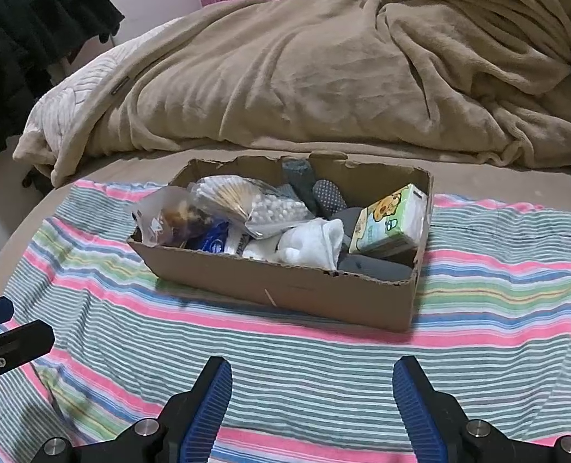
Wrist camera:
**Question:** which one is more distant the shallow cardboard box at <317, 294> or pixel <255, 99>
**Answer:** It would be pixel <255, 99>.

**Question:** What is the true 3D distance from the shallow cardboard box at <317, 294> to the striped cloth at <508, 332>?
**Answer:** That's roughly 0.152 meters.

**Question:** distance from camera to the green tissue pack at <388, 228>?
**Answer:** Depth: 0.230 meters.

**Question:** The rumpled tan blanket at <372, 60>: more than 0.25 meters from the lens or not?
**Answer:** Yes.

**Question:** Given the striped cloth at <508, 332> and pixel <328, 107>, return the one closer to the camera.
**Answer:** Looks like the striped cloth at <508, 332>.

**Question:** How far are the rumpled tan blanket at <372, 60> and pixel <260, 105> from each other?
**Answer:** Close to 0.181 meters.

